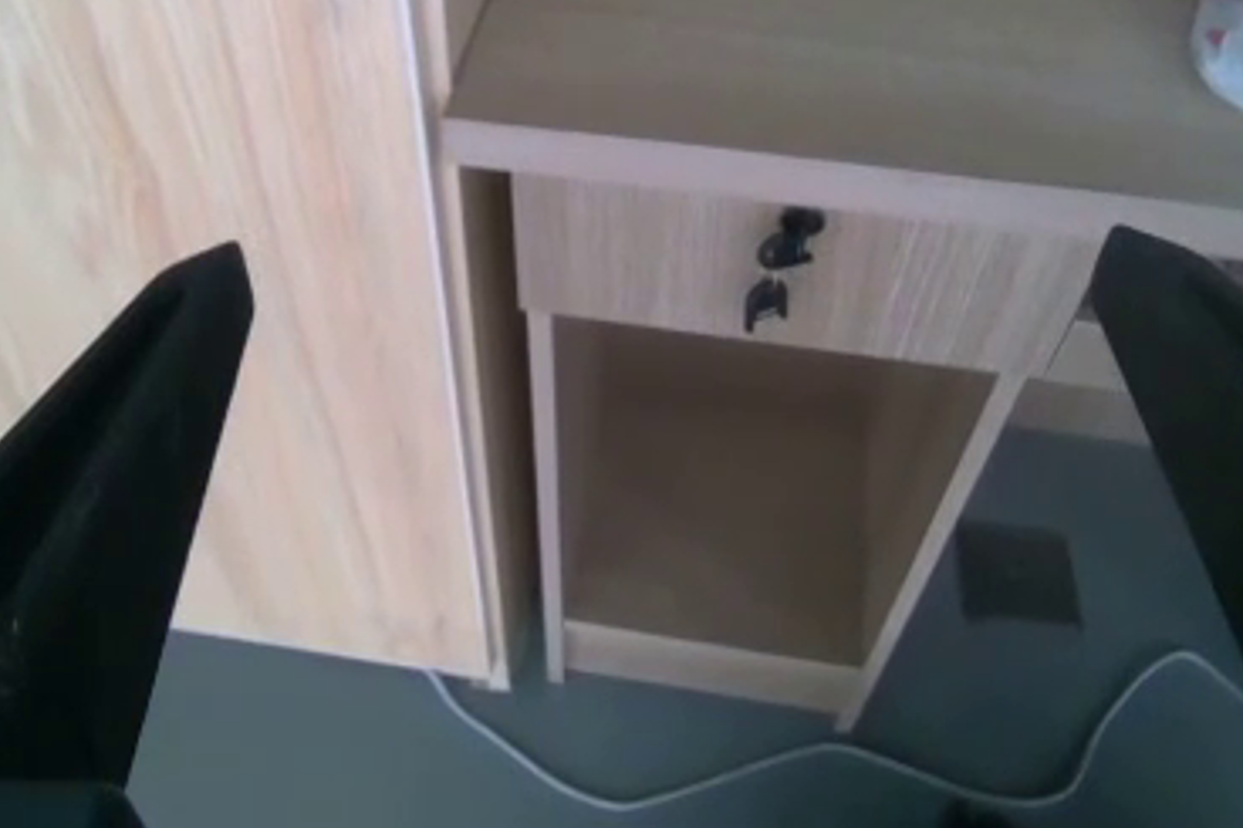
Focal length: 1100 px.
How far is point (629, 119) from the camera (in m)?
0.511
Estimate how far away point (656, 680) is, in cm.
103.8
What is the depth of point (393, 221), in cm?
56.4
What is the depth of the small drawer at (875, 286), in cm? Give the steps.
True size ≈ 28.6 cm
Edge pixels: (517, 244), (1074, 310)
Size in the image = √((1074 - 517)² + (310 - 244)²) = 561 px
Depth = focal length × true size / size in the image = 1100 × 28.6 / 561 = 56.1 cm
